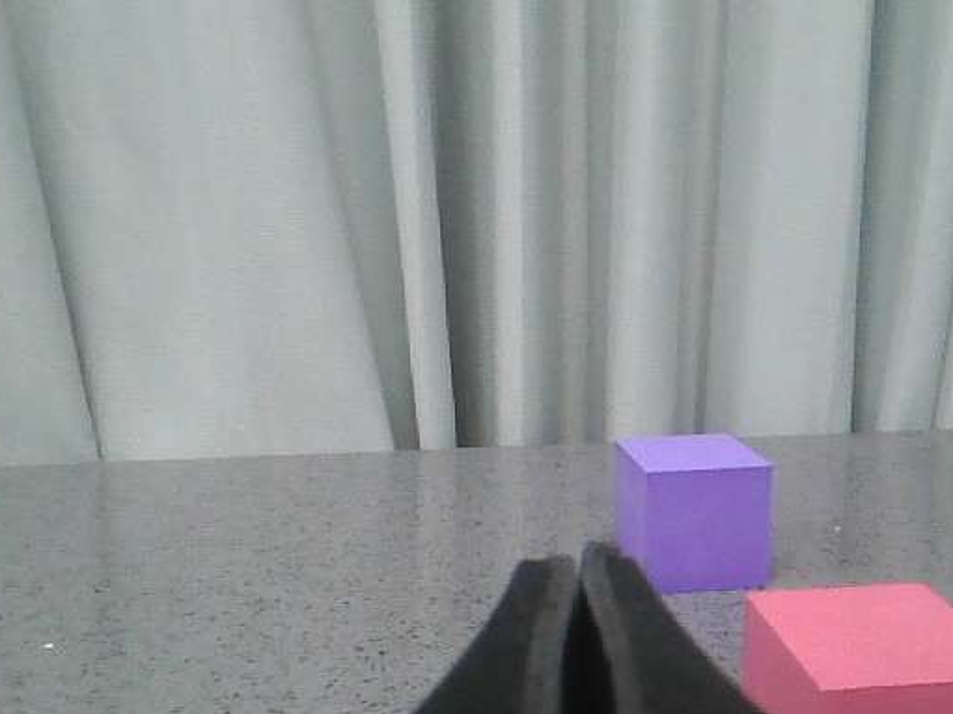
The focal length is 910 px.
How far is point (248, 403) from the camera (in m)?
0.649
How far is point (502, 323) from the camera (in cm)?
67.6
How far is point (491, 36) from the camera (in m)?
0.631
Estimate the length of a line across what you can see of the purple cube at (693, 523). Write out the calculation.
Physical size ≈ 7.9 cm
Edge pixels: (693, 435), (693, 590)
Size in the image = 590 - 435 = 155 px
